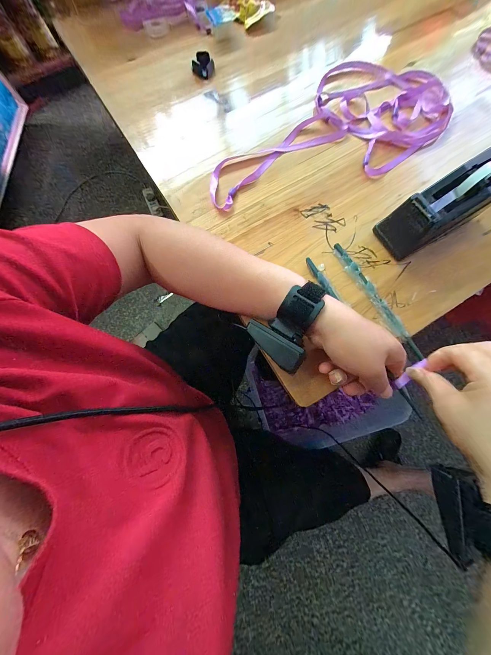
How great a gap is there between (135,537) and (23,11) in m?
2.427

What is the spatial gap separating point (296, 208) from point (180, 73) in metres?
0.360

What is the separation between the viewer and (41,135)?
137.1 centimetres

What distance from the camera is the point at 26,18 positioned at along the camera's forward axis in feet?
4.089

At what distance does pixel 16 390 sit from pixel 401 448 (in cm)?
110.6

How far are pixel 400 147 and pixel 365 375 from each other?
37.9 cm

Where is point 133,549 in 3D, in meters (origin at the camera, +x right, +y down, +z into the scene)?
(-0.075, 0.148, 0.151)

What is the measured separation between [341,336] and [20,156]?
205.5 cm

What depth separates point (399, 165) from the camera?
1.163ft

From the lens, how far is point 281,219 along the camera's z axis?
1.088ft

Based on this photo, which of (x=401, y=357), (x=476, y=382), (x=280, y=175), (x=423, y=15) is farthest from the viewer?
(x=423, y=15)

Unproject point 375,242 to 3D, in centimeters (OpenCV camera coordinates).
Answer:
(18.4, -12.1, 32.2)

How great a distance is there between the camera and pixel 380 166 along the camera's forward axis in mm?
351

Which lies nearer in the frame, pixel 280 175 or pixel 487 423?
pixel 487 423

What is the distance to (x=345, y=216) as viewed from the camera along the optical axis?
332 millimetres

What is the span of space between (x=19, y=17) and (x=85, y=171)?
2.460 feet

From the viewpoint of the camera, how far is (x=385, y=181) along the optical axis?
1.146 feet

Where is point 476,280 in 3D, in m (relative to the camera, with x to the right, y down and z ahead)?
(0.316, -0.064, 0.311)

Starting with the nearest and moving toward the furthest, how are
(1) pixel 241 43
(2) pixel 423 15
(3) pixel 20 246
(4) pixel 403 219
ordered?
(3) pixel 20 246 → (4) pixel 403 219 → (1) pixel 241 43 → (2) pixel 423 15

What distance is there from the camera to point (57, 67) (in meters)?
1.323

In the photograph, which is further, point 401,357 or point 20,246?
point 401,357

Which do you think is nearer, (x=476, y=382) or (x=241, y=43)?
(x=476, y=382)

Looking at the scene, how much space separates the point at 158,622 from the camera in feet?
0.428
